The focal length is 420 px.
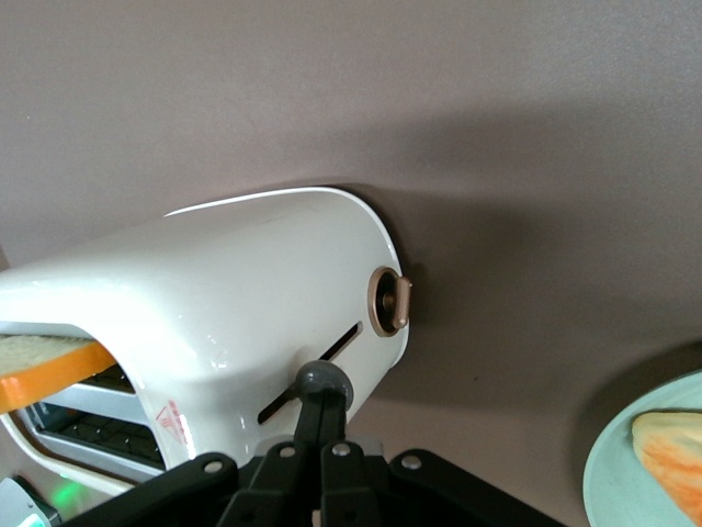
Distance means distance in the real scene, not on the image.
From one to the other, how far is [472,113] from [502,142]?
23mm

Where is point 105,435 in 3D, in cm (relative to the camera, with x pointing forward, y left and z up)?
(23.9, 14.3, -9.8)

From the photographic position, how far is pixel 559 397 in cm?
26.2

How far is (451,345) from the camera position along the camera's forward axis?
0.286m

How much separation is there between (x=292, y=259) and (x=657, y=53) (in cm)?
18.9

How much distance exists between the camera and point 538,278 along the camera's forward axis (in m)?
0.244

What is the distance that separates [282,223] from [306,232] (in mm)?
13

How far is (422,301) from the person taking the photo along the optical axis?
285mm

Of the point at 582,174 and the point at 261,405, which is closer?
the point at 261,405

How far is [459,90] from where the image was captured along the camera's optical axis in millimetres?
231

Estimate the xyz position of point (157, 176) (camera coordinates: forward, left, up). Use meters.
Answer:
(0.365, 0.172, 0.076)

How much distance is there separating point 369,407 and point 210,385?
0.211 metres

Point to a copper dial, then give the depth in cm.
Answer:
(386,302), 24.3 cm

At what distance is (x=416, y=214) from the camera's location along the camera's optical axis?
26.6cm

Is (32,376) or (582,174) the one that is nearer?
(32,376)

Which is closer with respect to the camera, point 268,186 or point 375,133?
point 375,133

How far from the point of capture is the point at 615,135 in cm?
20.4

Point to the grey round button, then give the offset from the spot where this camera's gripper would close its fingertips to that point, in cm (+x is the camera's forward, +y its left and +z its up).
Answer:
[321, 381], offset (0.5, 0.3, 0.9)

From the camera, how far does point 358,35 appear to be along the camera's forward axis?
24.6 centimetres
